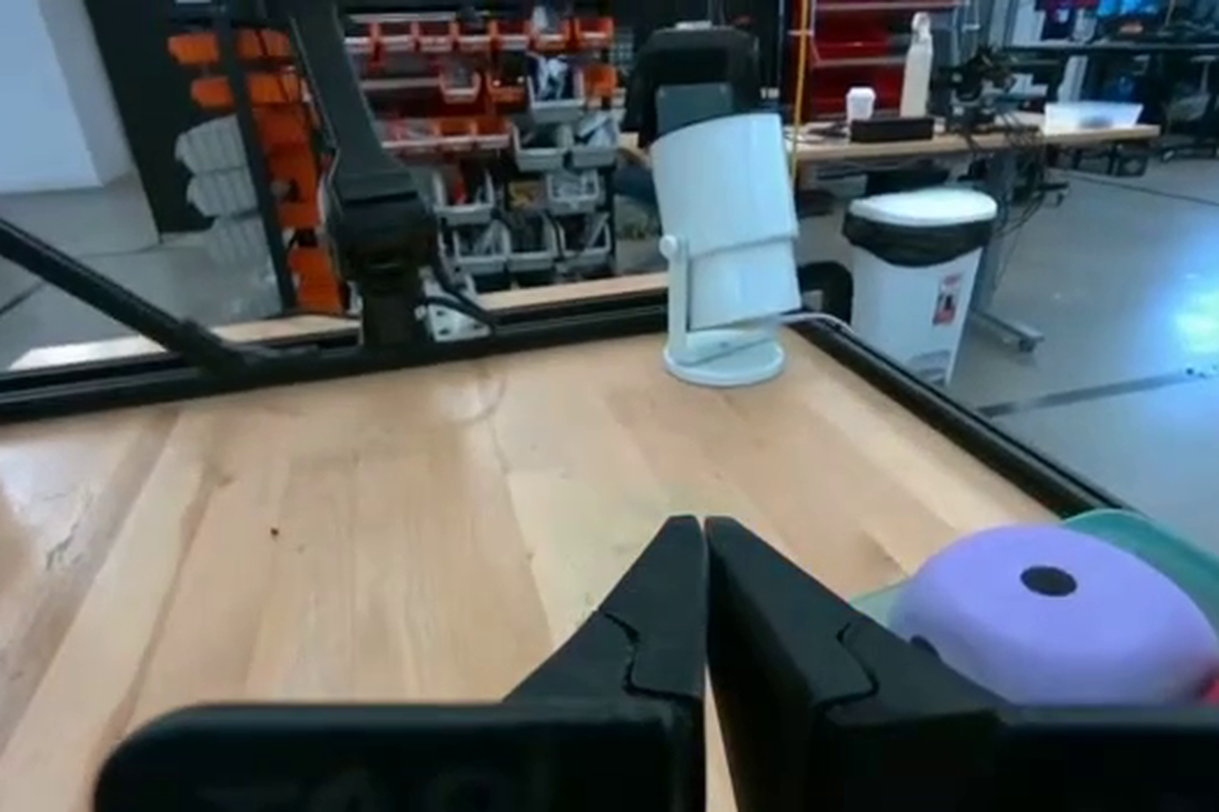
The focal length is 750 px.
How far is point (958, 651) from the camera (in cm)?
24.3
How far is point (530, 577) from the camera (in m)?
0.408
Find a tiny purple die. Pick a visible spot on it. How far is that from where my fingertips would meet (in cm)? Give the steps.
Where the fingertips would meet: pixel (698, 545), depth ≈ 10.9 cm
Tiny purple die: pixel (1035, 604), depth ≈ 25.2 cm
Ahead = object depth - fingertip depth = 25.2 - 10.9 = 14.3 cm
Right of the fingertips ≈ 12.9 cm
Down from the fingertips ≈ 4.5 cm
Distance = √(ahead² + right² + down²) = √(14.3² + 12.9² + 4.5²) = 19.8 cm
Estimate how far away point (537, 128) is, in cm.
208.9
